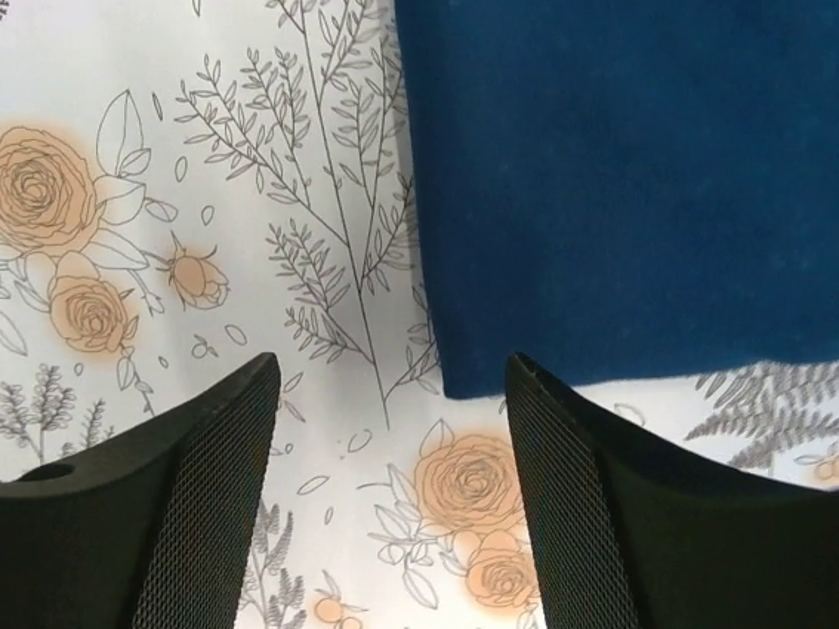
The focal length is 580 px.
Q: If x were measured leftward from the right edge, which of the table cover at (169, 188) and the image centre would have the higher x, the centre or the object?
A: the object
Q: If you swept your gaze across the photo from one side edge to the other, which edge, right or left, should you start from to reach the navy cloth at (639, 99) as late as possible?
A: left
